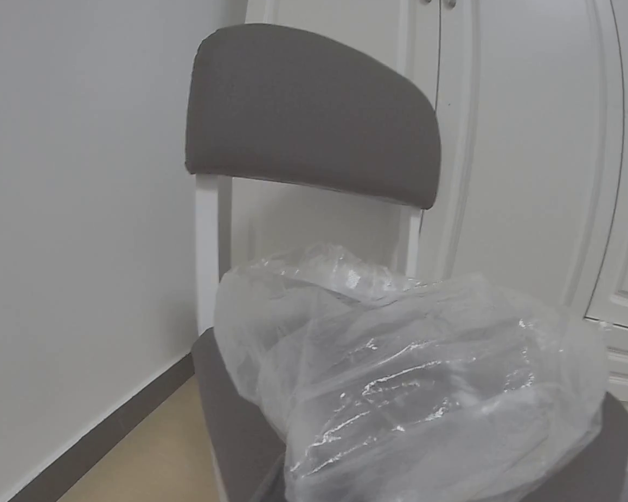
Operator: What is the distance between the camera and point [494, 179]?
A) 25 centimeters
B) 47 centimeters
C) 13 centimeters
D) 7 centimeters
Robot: B
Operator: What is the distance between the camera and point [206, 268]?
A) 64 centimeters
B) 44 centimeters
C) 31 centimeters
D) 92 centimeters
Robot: C
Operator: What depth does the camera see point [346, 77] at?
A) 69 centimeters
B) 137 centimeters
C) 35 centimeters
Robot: C
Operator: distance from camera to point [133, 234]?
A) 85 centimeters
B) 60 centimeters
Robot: B
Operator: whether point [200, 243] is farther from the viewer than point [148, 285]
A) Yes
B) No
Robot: B
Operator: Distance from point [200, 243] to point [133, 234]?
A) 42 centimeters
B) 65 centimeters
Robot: A
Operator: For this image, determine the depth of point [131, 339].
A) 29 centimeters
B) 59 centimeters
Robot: B
